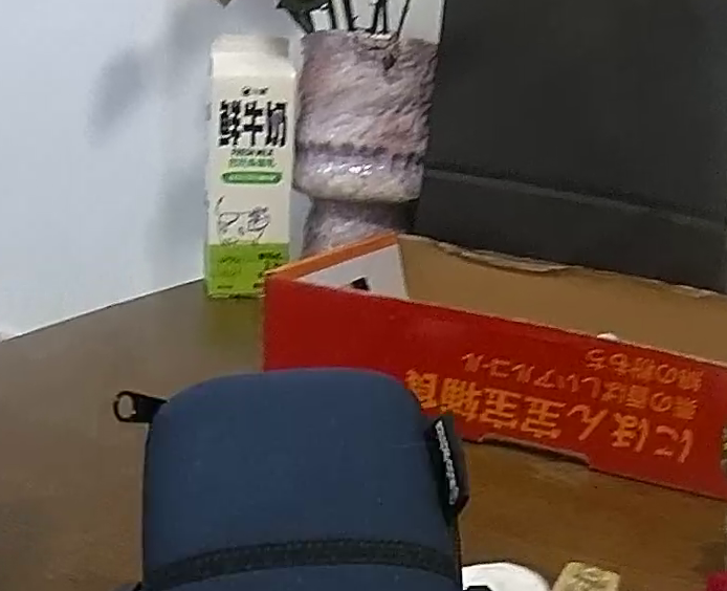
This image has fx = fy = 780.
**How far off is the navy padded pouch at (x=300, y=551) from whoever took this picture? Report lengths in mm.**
122 mm

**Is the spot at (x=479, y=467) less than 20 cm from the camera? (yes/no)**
no

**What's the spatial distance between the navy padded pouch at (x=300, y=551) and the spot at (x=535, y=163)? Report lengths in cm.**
53.5 cm

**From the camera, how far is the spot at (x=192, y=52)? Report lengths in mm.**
849 mm

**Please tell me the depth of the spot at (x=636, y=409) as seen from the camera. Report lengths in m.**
0.370 m

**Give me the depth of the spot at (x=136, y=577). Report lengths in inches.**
10.2 in

